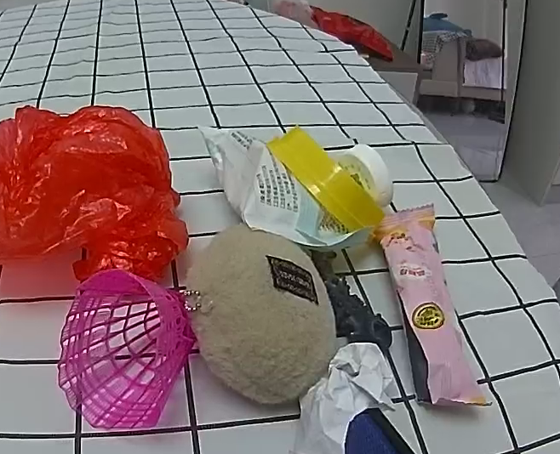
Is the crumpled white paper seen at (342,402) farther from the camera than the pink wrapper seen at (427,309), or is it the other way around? pink wrapper
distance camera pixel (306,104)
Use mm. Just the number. 420
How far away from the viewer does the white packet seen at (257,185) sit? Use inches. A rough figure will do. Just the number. 9
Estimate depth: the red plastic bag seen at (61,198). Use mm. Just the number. 217
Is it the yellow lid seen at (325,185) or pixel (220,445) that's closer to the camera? pixel (220,445)
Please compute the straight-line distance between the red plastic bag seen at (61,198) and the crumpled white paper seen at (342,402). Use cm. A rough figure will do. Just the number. 15
